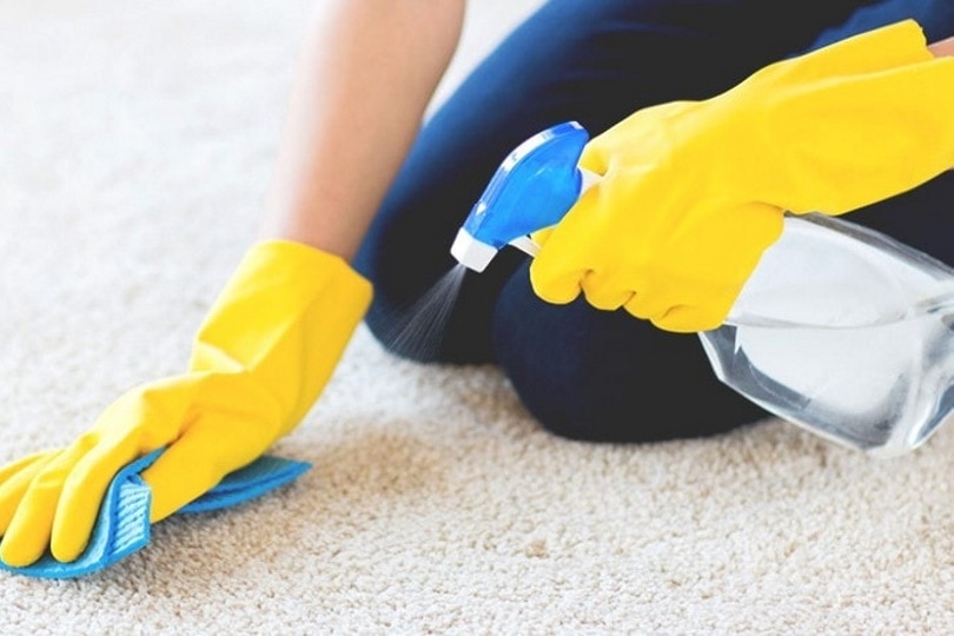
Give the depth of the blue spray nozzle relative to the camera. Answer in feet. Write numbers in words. Three feet
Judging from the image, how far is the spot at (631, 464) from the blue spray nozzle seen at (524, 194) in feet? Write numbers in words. One foot
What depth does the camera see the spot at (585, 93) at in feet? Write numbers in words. Five feet
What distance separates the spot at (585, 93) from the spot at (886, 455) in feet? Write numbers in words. One foot
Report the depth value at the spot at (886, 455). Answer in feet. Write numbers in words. Four feet
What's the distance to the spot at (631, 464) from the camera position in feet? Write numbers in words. Four feet
